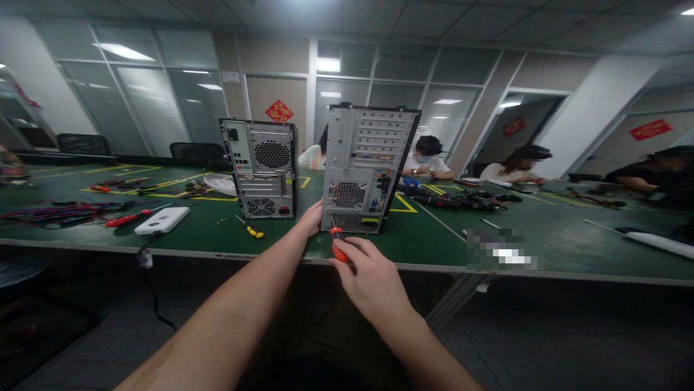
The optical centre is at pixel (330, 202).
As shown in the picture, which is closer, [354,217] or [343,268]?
[343,268]

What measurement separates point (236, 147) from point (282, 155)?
11.2 centimetres

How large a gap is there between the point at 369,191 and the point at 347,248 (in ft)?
0.735

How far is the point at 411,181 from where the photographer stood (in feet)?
3.561

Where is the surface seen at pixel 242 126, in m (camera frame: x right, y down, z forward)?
(-0.205, -0.234, 0.399)

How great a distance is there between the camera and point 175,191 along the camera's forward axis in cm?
75.4

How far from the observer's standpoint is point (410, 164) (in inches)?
60.83

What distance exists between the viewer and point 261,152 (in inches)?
17.31

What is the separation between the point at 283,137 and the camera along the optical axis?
0.429m

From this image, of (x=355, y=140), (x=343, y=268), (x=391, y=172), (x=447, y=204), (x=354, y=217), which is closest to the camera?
(x=343, y=268)

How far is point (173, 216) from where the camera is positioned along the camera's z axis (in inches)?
19.41

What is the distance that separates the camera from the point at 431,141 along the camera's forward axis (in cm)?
133.9

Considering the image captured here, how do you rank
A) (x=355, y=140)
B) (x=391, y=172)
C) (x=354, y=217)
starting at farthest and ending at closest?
(x=354, y=217)
(x=391, y=172)
(x=355, y=140)

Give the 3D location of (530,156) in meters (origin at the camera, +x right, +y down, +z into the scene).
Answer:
(1.618, -0.489, 1.382)

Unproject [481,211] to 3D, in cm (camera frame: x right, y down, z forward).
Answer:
(65.4, 5.2, 74.4)

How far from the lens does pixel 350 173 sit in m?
0.403

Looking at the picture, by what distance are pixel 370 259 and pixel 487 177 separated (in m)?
2.114

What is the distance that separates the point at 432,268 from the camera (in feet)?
1.382

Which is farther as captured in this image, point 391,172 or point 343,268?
point 391,172

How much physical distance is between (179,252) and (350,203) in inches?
16.96

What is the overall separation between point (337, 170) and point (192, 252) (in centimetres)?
42.1

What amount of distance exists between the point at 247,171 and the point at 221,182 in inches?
14.71

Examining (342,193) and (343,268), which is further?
(342,193)
